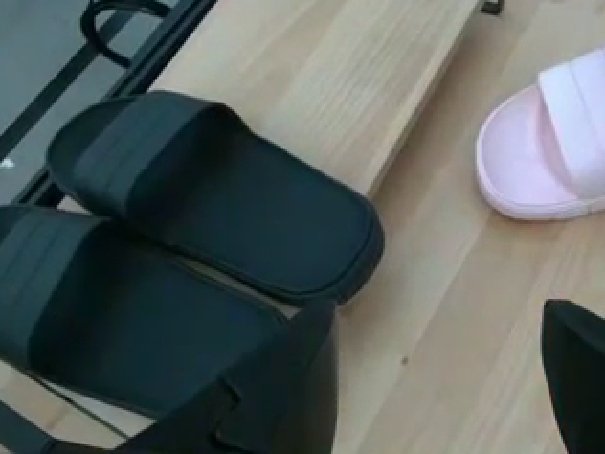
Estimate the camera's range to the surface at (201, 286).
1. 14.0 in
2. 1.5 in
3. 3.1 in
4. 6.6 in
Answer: 1
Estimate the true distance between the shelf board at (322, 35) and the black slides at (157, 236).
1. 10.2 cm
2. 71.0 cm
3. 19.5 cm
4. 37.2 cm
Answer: 3
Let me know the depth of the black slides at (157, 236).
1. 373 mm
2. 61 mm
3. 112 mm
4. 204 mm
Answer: 1
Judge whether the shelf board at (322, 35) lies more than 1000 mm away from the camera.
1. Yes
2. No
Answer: 2
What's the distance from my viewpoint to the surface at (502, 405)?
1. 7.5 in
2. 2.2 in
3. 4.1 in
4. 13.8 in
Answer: 4
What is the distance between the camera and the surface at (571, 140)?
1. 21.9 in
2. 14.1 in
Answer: 2
